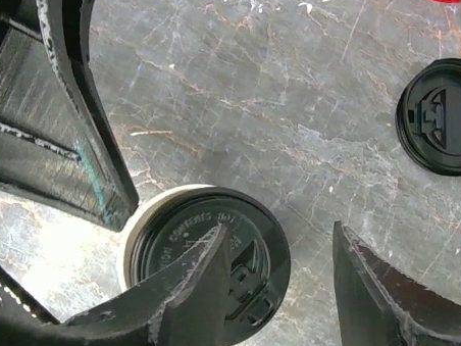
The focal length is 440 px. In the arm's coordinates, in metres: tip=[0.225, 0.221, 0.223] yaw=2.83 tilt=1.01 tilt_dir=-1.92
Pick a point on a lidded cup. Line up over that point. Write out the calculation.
Lidded cup: pixel (261, 245)
Spot straight below the gripper: (272, 237)
Gap right in the image ≈ -0.006 m
Gap up in the image ≈ -0.005 m
Image right, in the arm's axes = (cos(yaw), sin(yaw)) = (cos(2.83), sin(2.83)) = (-0.952, 0.307)
Image up, in the arm's axes = (-sin(yaw), cos(yaw)) = (-0.307, -0.952)
Move = gap right · image right + gap up · image up = -0.006 · (-0.952, 0.307) + (-0.005) · (-0.307, -0.952) = (0.007, 0.003) m
New position = tip + move = (0.225, 0.221) + (0.007, 0.003) = (0.232, 0.224) m
Length of the move = √(0.007² + 0.003²) = 0.008 m
Lined up to begin with (within 0.02 m)? 0.008 < 0.02, so yes
